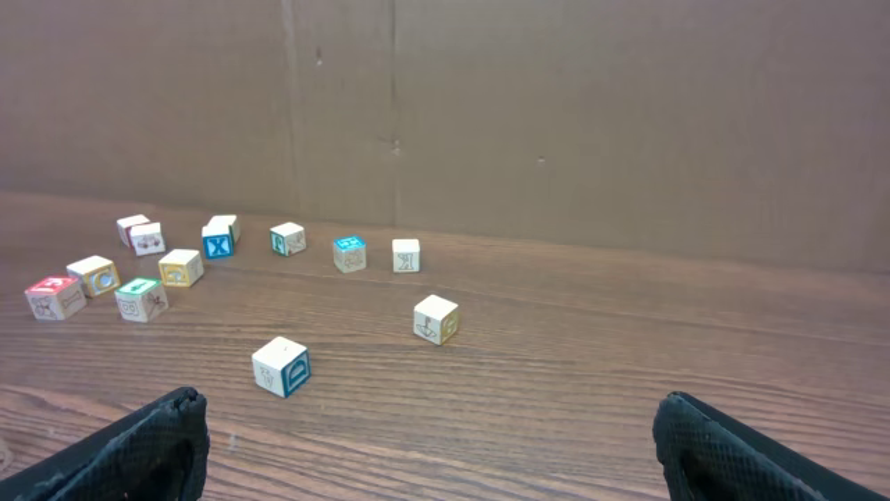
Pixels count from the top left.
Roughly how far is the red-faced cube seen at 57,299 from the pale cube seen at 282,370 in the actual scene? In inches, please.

10.2 inches

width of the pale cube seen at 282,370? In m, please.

0.047 metres

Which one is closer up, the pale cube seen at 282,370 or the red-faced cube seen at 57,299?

The pale cube

